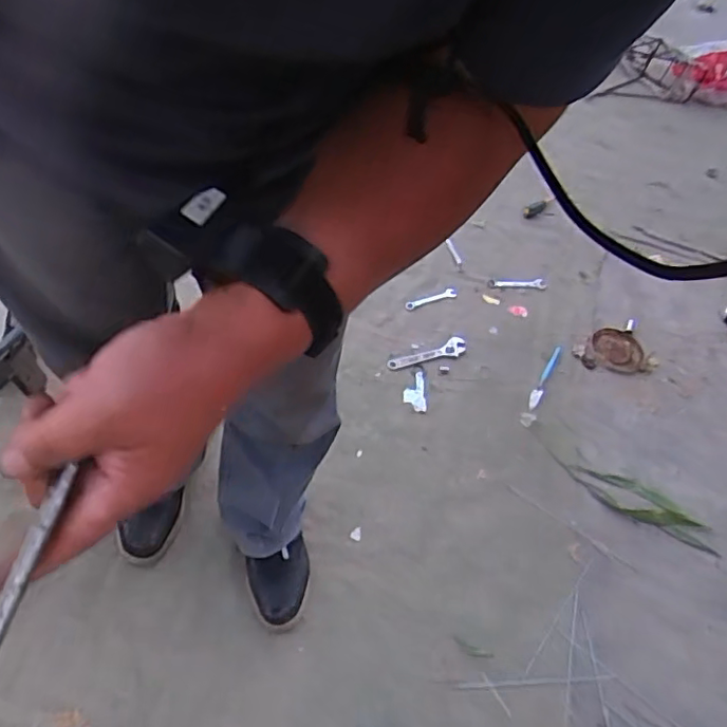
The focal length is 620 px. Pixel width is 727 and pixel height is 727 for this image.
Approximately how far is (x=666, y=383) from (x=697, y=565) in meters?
0.47

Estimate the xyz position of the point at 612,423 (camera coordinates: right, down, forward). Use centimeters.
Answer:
(53.7, 12.9, 133.6)

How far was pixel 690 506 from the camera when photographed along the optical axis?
1215 millimetres

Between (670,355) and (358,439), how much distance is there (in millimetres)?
811

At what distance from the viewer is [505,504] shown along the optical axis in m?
1.16

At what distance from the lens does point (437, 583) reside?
1.04m

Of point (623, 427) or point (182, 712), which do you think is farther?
point (623, 427)

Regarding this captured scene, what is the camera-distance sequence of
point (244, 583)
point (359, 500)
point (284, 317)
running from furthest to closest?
point (359, 500) > point (244, 583) > point (284, 317)

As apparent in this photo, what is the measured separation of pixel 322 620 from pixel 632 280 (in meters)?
1.20

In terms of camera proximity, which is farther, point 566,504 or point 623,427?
point 623,427

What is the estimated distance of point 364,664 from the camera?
94.4cm

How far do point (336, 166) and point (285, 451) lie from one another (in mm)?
575

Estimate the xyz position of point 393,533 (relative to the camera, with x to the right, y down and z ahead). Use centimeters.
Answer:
(5.3, 30.0, 109.7)

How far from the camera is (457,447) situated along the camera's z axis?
48.74 inches

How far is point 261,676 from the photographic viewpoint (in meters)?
0.93

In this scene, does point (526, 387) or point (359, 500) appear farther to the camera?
point (526, 387)

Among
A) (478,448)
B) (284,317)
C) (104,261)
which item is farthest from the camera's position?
(478,448)

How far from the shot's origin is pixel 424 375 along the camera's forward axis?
133.7 centimetres

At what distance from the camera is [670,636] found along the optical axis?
1.00 m

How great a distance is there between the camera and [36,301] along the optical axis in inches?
24.45

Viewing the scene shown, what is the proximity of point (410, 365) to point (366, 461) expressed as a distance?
0.889ft

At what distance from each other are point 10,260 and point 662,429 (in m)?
1.24

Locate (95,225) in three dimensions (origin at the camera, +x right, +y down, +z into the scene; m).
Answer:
(-0.245, -0.126, 0.565)
